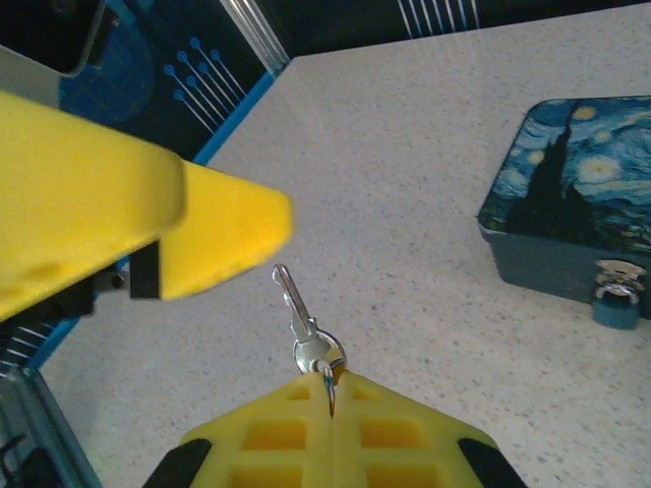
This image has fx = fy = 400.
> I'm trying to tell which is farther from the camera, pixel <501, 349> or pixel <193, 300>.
Pixel <193, 300>
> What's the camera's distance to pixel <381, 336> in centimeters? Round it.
Approx. 34 cm
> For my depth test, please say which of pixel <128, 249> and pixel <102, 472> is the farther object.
Pixel <102, 472>
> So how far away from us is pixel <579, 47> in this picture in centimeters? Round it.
Approx. 43 cm
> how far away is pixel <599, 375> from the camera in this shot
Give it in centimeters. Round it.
Approx. 25 cm
